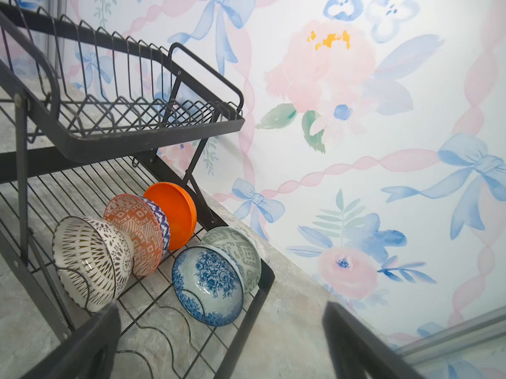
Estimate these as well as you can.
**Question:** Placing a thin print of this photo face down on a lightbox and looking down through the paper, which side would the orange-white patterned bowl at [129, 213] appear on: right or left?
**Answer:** right

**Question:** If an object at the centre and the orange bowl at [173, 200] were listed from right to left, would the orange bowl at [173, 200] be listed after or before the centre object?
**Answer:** after

